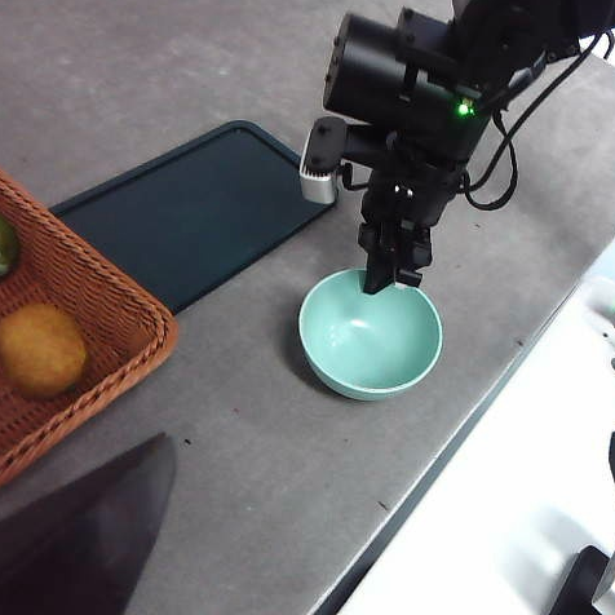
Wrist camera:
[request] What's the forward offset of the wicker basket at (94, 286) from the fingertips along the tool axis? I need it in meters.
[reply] 0.330 m
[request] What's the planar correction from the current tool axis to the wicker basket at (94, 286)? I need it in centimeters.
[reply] 23.5 cm to the left / 7.5 cm down
